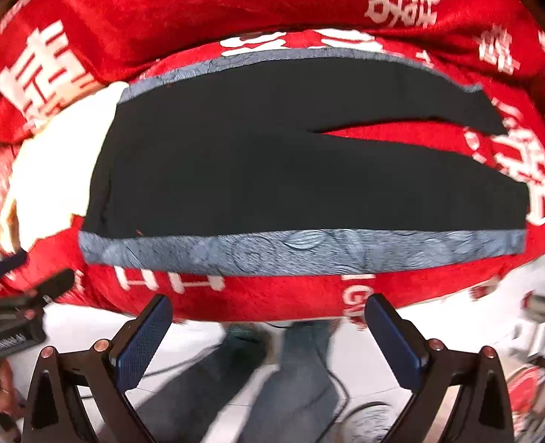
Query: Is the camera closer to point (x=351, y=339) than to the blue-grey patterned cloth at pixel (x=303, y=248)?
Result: no
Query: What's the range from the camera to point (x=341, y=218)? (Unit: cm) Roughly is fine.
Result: 25 cm
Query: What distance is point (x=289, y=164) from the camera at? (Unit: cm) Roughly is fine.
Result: 27 cm
